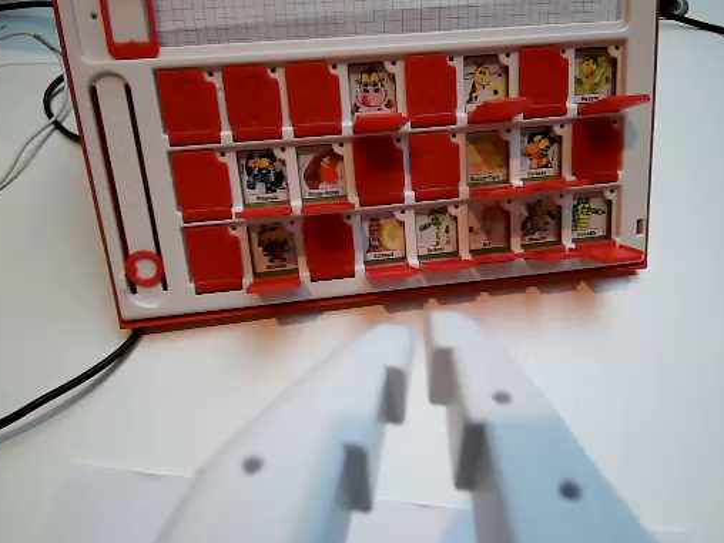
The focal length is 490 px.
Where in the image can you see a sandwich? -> Sandwich not found
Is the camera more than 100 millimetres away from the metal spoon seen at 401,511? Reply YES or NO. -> Not visible
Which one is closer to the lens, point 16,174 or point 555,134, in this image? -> Point 555,134
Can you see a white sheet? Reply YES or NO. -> YES
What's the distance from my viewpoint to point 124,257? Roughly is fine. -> 264 millimetres
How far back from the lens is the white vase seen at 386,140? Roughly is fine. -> No white vase in this image
